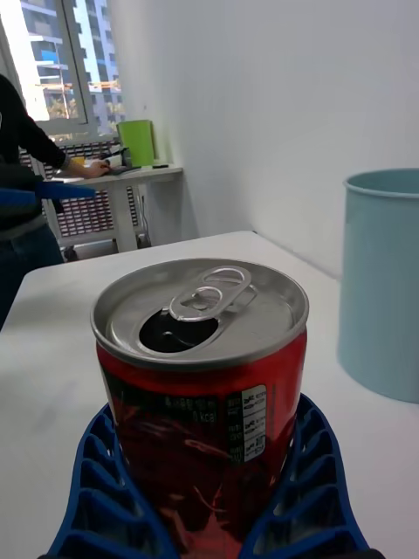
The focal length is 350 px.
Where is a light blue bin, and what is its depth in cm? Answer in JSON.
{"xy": [381, 280], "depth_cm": 33.4}
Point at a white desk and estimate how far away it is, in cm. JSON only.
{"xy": [61, 350], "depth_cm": 51.3}
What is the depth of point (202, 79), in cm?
108.9
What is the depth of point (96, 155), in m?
3.274
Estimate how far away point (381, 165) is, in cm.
49.8
